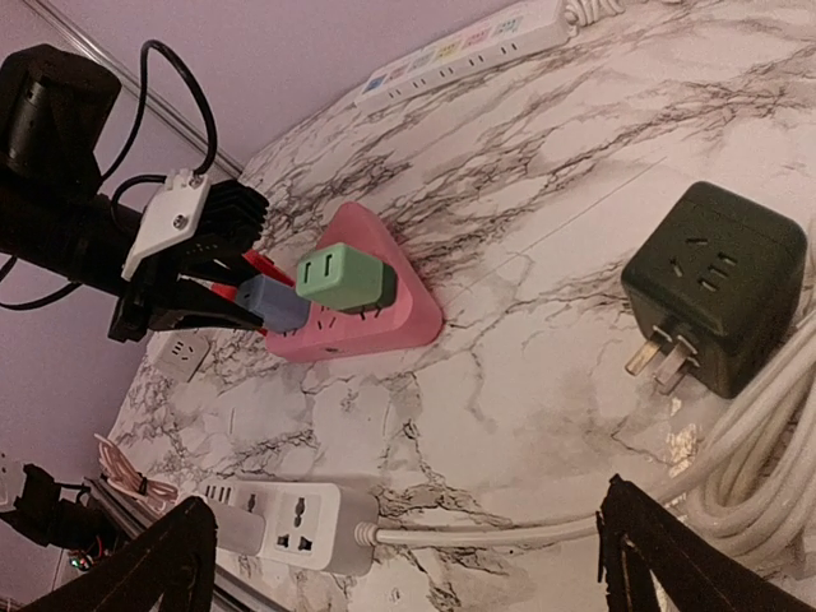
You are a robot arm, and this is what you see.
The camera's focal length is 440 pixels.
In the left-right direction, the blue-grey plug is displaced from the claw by 8.9 cm left.
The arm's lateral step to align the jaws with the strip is 0.8 cm left.
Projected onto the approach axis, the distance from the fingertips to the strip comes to 16.6 cm.
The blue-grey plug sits 29.2 cm from the camera.
